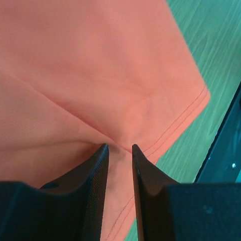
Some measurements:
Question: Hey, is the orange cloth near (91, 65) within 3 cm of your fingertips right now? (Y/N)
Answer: N.

